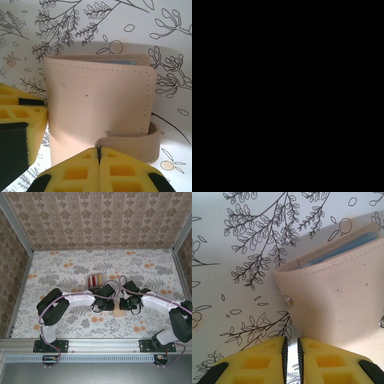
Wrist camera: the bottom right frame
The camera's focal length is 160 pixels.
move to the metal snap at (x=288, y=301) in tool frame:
left: 0.3 cm; up: 3.0 cm; back: 0.1 cm
